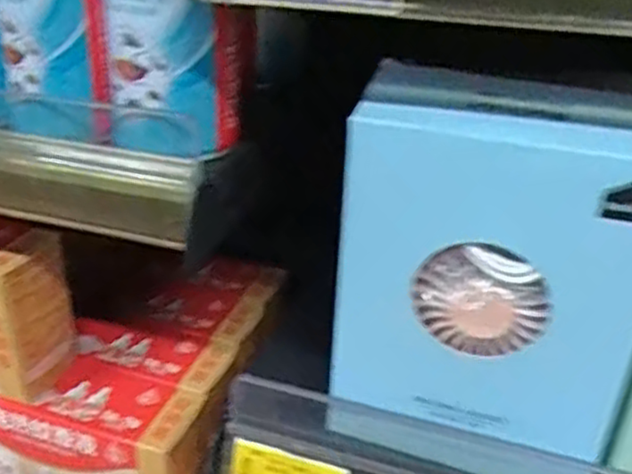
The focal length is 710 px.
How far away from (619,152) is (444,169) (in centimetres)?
6.6

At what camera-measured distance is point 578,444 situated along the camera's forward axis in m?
0.352

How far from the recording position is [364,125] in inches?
12.28

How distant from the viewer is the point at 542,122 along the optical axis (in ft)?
0.998

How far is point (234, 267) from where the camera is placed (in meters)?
0.639

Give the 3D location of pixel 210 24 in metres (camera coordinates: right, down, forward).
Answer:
(-0.048, -0.096, 0.324)

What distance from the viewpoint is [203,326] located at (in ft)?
1.861

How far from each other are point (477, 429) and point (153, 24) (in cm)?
25.2

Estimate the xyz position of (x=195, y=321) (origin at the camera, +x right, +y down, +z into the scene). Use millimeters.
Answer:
(-99, 69, 575)

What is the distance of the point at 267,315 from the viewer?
0.581 meters

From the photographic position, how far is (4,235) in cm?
45.9

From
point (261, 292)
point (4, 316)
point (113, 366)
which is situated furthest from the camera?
point (261, 292)

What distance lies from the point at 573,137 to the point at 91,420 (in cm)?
34.5

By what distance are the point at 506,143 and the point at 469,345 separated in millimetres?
106

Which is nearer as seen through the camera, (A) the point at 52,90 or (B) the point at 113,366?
(A) the point at 52,90

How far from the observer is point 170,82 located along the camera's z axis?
33.3 centimetres

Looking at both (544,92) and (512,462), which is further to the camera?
(512,462)

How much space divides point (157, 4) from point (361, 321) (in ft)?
0.590

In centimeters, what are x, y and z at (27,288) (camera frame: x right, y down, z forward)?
(-18.6, 3.3, 44.4)

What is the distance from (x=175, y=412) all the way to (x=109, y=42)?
0.250 m

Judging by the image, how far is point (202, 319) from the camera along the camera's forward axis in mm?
577

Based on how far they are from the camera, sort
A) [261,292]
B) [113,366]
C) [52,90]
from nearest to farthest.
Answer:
[52,90] < [113,366] < [261,292]

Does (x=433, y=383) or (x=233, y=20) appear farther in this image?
(x=433, y=383)
